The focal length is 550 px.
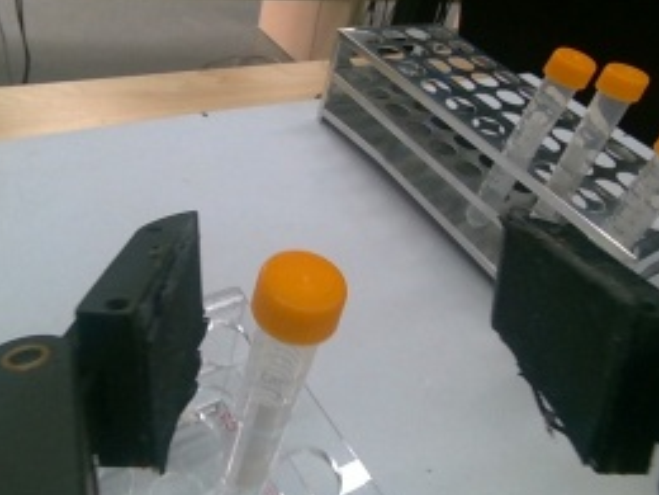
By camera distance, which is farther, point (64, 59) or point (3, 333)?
point (64, 59)

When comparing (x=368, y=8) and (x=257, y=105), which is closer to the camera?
(x=257, y=105)

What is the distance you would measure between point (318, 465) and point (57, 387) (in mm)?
99

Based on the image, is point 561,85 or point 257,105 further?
point 257,105

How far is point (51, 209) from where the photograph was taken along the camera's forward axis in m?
0.290

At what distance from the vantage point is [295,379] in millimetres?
136

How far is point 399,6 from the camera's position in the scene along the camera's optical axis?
152.7 cm

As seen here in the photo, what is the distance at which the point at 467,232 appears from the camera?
34.0cm

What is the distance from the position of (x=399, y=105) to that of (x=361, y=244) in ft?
0.346

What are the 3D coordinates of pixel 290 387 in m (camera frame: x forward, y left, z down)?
(0.137, 0.010, 0.035)

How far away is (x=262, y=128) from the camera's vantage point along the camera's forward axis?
0.405 meters

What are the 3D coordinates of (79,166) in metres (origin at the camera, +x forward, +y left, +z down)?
(0.322, 0.151, -0.049)

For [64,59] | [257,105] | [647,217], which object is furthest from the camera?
[64,59]

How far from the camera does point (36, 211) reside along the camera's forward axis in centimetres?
28.5

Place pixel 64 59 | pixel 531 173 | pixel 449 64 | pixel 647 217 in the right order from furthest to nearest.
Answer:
pixel 64 59 > pixel 449 64 > pixel 531 173 > pixel 647 217

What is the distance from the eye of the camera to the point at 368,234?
0.343 metres

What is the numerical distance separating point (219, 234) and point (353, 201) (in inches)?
3.86

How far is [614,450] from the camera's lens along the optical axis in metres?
0.078

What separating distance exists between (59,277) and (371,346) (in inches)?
6.15

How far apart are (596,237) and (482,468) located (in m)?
0.121

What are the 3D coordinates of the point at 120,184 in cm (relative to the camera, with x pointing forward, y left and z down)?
(32.0, 12.4, -3.8)

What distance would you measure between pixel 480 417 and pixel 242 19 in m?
2.467

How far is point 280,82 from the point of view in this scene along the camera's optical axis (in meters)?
0.509
